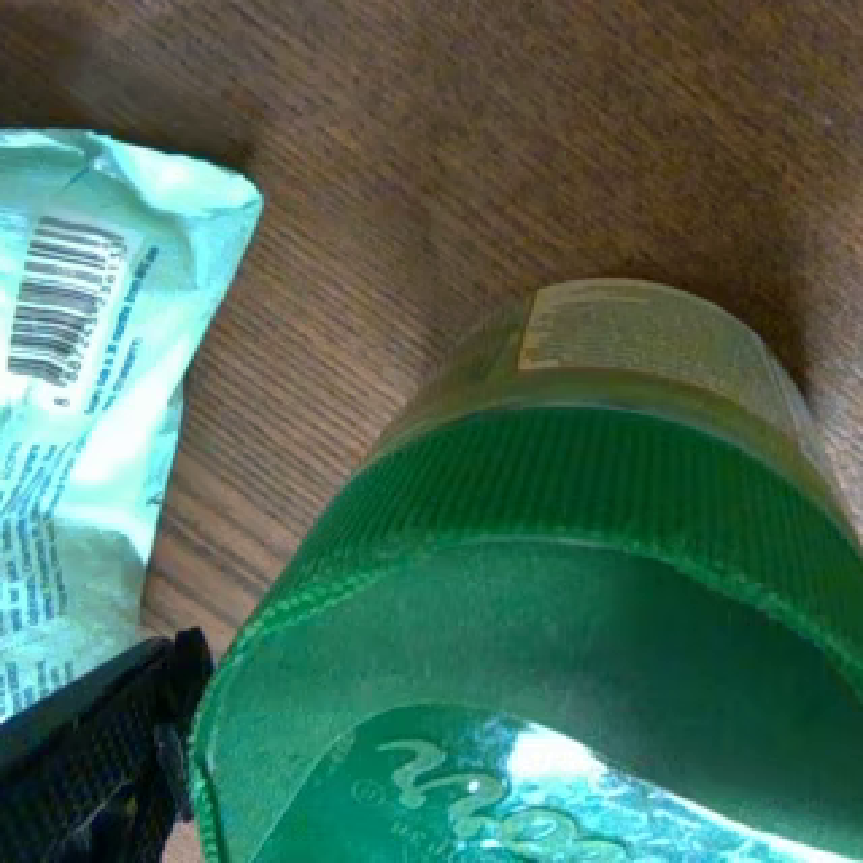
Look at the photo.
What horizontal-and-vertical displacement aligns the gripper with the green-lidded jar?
Right: 0.1 centimeters, then up: 2.0 centimeters

